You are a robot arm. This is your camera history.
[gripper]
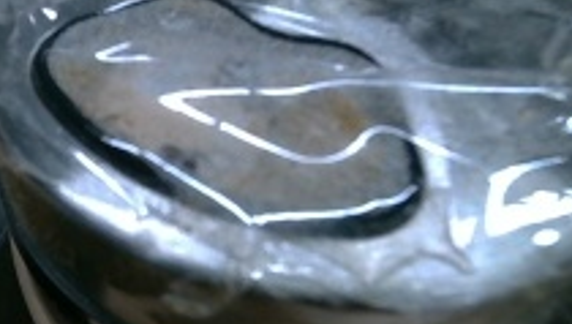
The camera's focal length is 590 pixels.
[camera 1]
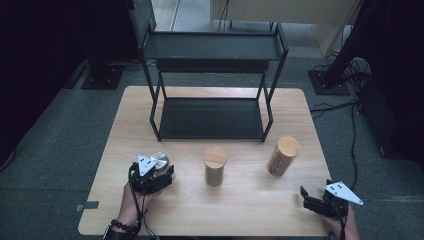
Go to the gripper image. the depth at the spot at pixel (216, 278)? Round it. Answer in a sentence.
Measured from the camera, the spot at pixel (216, 278) is 5 cm away.
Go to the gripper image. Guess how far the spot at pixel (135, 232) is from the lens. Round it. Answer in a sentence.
Looking through the camera, the spot at pixel (135, 232) is about 5 cm away.
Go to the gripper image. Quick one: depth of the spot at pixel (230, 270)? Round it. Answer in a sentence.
The spot at pixel (230, 270) is at a depth of 5 cm.
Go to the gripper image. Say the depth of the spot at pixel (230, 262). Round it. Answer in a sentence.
The range from the camera to the spot at pixel (230, 262) is 5 cm.
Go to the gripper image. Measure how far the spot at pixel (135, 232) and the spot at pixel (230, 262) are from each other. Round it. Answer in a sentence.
The 3D distance between the spot at pixel (135, 232) and the spot at pixel (230, 262) comes to 1 cm.
